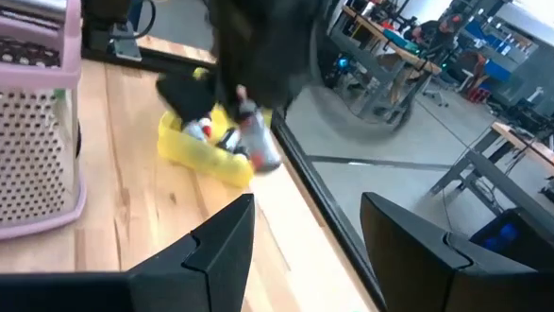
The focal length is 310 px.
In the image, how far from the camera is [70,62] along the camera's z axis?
0.868ft

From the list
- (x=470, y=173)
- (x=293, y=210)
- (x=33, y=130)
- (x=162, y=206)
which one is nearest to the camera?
(x=33, y=130)

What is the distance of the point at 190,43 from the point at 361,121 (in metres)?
1.990

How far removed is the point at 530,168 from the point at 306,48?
5479mm

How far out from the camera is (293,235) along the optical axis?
0.529 meters

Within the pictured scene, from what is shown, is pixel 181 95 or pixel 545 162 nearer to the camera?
pixel 181 95

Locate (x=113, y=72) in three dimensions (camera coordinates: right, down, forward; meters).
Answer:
(-0.338, -0.173, 0.644)

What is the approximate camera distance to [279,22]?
224 mm

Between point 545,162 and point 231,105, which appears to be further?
point 545,162

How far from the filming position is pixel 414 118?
442.2 cm

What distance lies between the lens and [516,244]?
2109mm

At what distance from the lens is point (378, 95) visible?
3495 mm

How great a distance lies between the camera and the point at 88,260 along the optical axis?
1.173 ft

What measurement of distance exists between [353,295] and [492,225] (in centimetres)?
238.3

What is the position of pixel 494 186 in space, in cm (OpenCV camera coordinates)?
(201.9, 28.5, 278.7)

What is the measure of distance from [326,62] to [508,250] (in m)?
2.562

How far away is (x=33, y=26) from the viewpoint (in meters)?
0.280

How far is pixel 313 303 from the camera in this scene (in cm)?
44.7

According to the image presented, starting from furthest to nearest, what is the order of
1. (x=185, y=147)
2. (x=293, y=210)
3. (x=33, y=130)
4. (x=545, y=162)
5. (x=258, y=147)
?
(x=545, y=162)
(x=293, y=210)
(x=185, y=147)
(x=258, y=147)
(x=33, y=130)

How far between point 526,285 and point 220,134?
581 mm

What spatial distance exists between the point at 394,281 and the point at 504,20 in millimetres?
6171

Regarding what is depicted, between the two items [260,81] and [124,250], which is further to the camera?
[124,250]

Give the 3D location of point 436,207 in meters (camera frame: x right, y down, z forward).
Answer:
(1.443, 0.465, 2.735)
